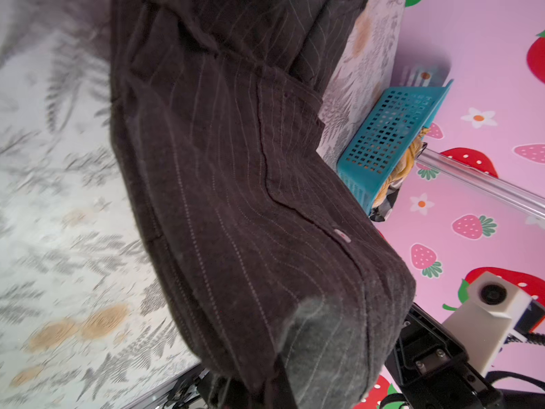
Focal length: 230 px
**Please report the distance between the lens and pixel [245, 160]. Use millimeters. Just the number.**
160

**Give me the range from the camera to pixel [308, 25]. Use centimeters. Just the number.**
19.4

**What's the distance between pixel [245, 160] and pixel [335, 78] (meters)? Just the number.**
0.226

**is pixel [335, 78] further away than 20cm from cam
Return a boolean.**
true

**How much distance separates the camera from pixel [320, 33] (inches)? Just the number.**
8.1

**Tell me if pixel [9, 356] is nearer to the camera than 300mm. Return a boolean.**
true

